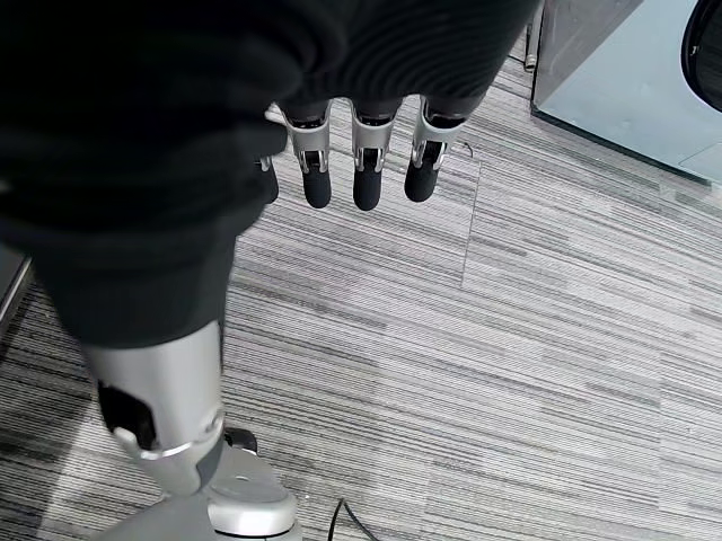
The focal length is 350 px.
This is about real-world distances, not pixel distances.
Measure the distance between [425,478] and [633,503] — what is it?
1.378 ft

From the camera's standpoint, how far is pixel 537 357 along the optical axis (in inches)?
27.53

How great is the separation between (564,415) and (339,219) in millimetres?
569

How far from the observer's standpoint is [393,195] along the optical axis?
0.725 metres

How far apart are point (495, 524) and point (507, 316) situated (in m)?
0.364

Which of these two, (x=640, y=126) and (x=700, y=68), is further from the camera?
(x=640, y=126)

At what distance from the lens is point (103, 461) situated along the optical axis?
0.514 metres

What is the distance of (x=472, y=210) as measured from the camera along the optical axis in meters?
0.753

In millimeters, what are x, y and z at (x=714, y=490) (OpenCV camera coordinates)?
(755, 419, 707)

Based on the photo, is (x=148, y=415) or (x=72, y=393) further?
(x=72, y=393)

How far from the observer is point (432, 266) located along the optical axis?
0.703 m

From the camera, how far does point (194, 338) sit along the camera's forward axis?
2.83 inches

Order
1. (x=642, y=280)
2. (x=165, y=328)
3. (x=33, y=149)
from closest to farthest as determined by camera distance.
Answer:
(x=33, y=149) → (x=165, y=328) → (x=642, y=280)

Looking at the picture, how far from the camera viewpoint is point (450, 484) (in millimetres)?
603

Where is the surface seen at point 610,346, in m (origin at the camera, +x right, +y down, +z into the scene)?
(0.550, 0.126, 0.739)

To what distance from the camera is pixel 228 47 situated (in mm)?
50

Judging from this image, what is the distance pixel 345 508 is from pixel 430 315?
1.165 feet
